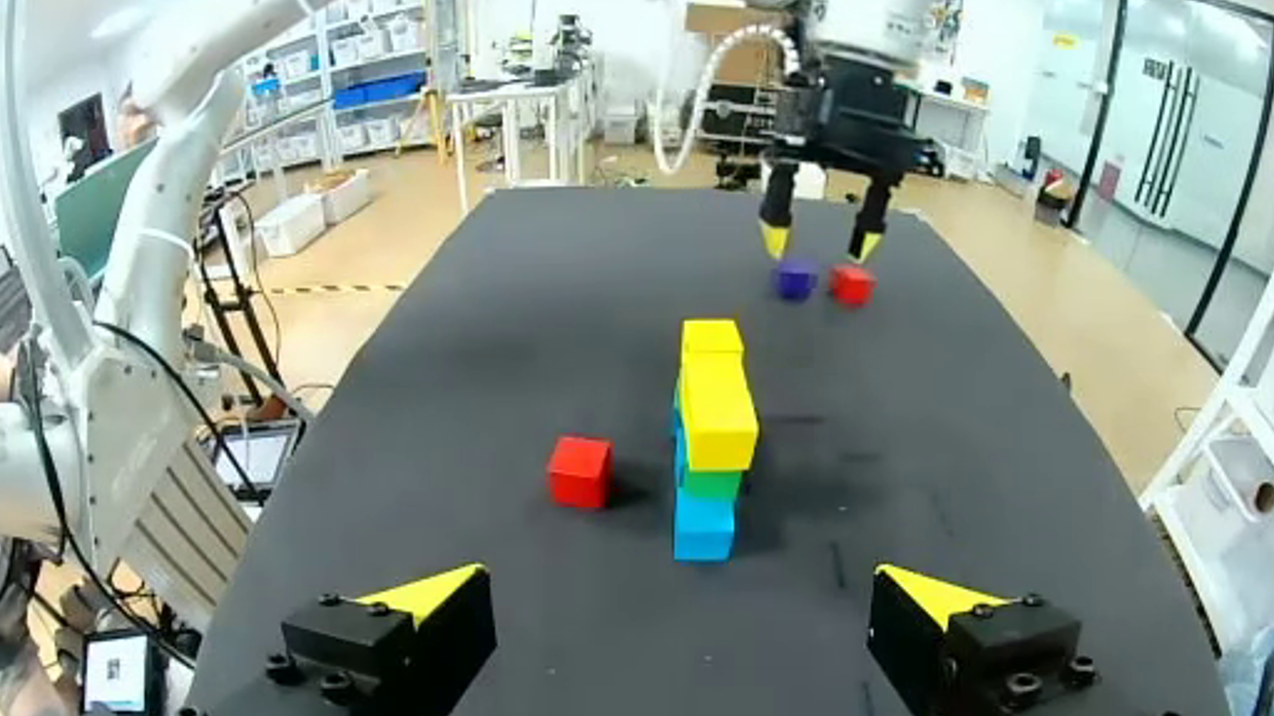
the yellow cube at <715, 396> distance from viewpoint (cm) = 26
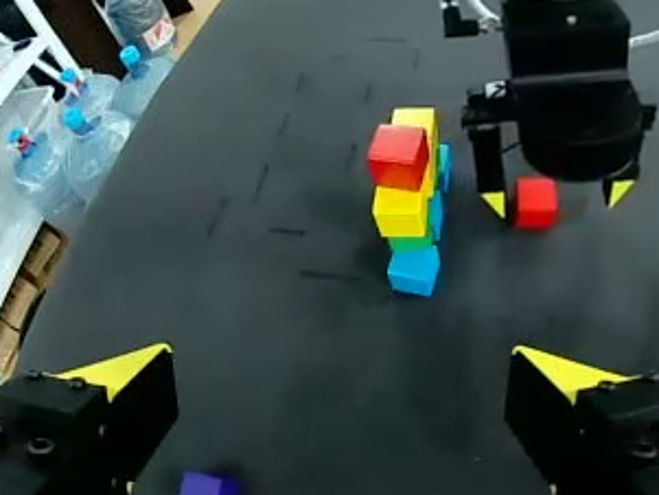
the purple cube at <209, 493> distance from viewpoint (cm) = 25
